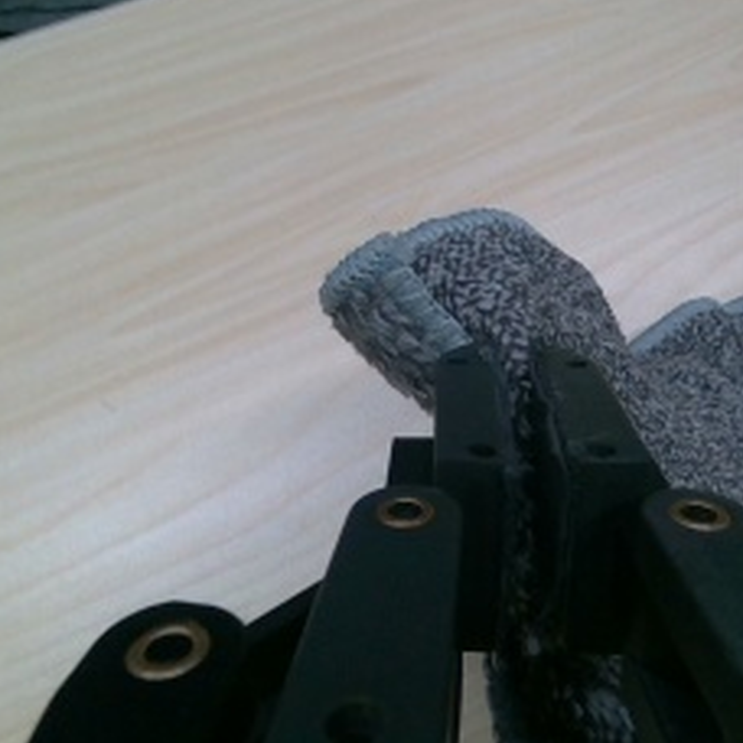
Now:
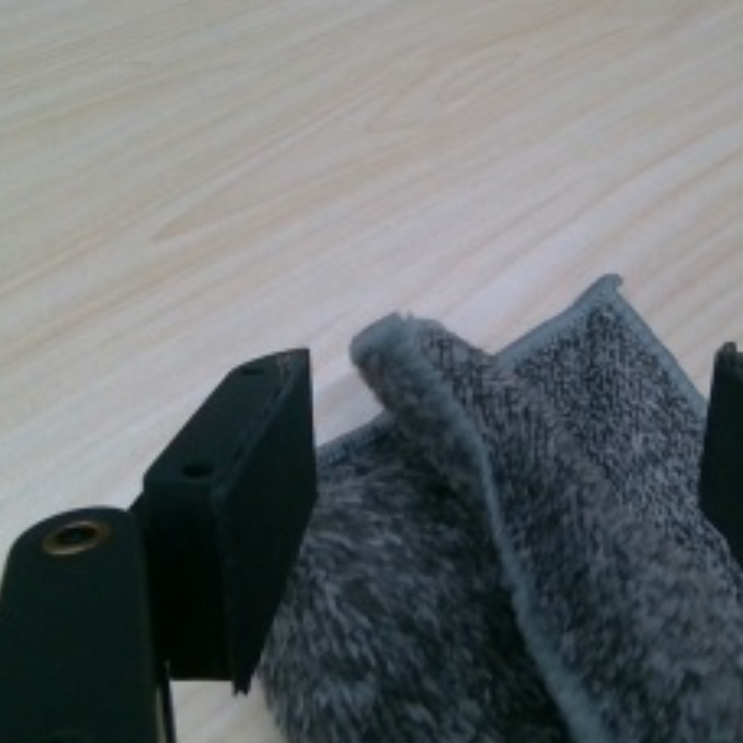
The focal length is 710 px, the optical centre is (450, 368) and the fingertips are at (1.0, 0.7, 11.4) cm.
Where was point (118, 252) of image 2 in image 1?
[548, 138]
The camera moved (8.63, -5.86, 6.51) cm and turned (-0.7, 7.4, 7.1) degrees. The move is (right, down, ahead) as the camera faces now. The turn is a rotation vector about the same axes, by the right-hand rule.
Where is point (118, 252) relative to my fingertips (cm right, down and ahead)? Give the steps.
Match in image 1: (548, 138)
Lens distortion: small
Without the rotation = (548, 138) rotated by (0.7, -7.4, -7.1) degrees = (427, 125)
Disparity in x = 427 - 118 = 309 px
Pixels from centre = 427 - 450 = -23 px
Depth = (focal length × move right - pixels from centre × move ahead) / disparity = (710 × 8.63 - (-23) × 6.51) / 309 = (6127.3 - (-149.73)) / 309 = 6277.03 / 309 = 20.3 cm
Right of the camera = (x - centre x) × depth / focal length = (118 - 450) × 20.3 / 710 = -9.5 cm
Down from the camera = (y - centre y) × depth / focal length = (252 - 368) × 20.3 / 710 = -3.3 cm
From the fingertips = (right, down, depth) - fingertips = (-9.5, -3.3, 20.3) - (1.0, 0.7, 11.4) = (-10.5, -4.0, 8.9) cm
Between the fingers? no
